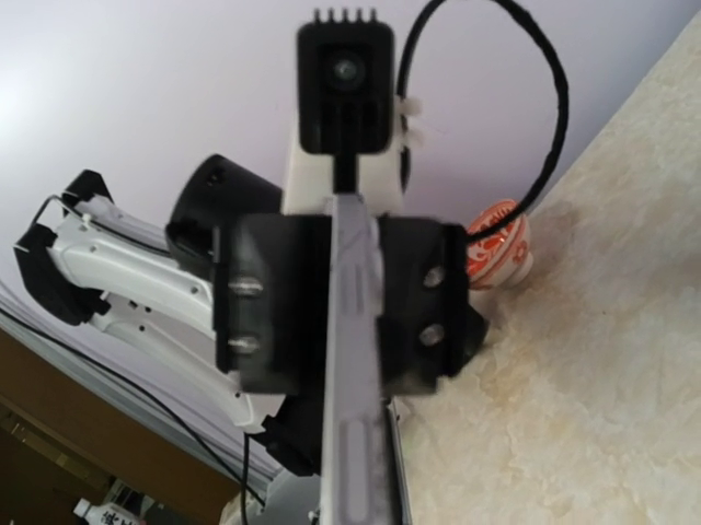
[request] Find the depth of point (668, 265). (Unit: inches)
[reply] Close to 15.9 in.
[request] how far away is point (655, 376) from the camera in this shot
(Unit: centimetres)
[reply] About 35.1 cm.
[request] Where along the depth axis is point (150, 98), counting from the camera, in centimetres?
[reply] Close to 67.0 cm.
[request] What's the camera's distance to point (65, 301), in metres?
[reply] Somewhere near 0.446 m.
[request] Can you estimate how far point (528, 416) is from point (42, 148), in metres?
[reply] ~0.672 m
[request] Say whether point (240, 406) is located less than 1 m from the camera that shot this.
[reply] Yes
